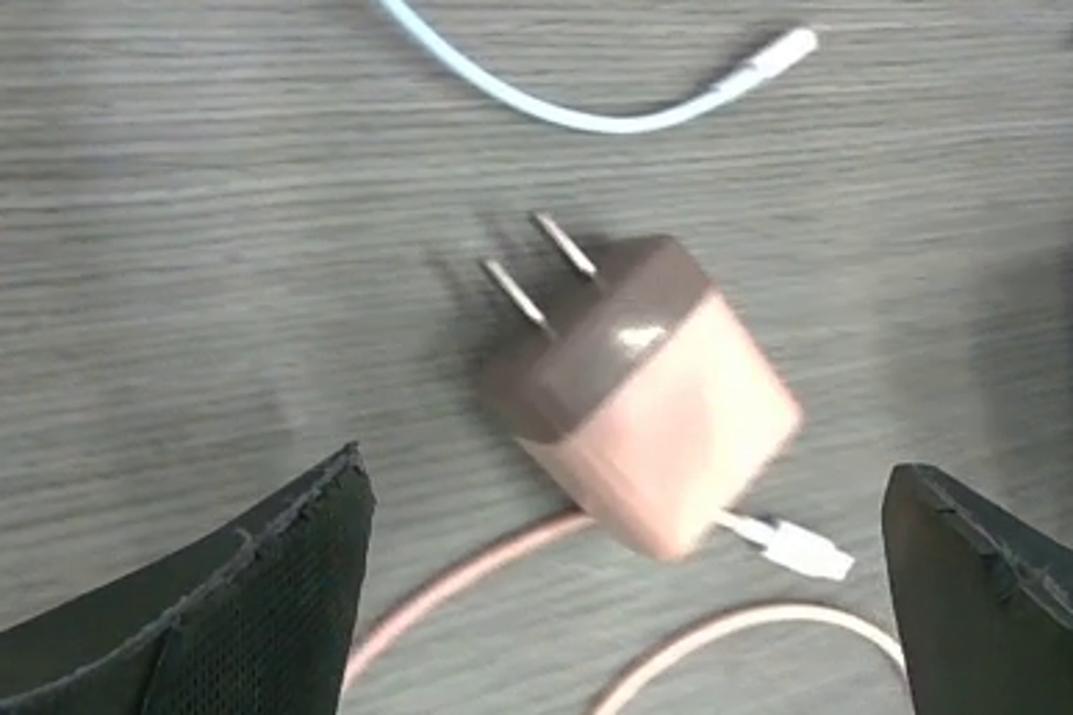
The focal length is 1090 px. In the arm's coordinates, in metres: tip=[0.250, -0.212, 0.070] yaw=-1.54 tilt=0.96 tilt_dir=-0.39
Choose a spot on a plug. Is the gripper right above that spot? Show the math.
Plug: at (636, 392)
Going straight down, the gripper lands at: (509, 448)
Error right in the picture ≈ 0.017 m
Error up in the picture ≈ 0.010 m
Picture right, in the arm's axes = (cos(yaw), sin(yaw)) = (cos(-1.54), sin(-1.54)) = (0.031, -1.000)
Picture up, in the arm's axes = (-sin(yaw), cos(yaw)) = (1.000, 0.031)
Move = error right × picture right + error up × picture up = 0.017 × (0.031, -1.000) + 0.010 × (1.000, 0.031) = (0.011, -0.017) m
New position = tip + move = (0.250, -0.212) + (0.011, -0.017) = (0.261, -0.229) m
Distance to move = √(0.011² + (-0.017)²) = 0.02025 m
Lined up (within 0.02 m)? 0.02025 ≥ 0.02, so no
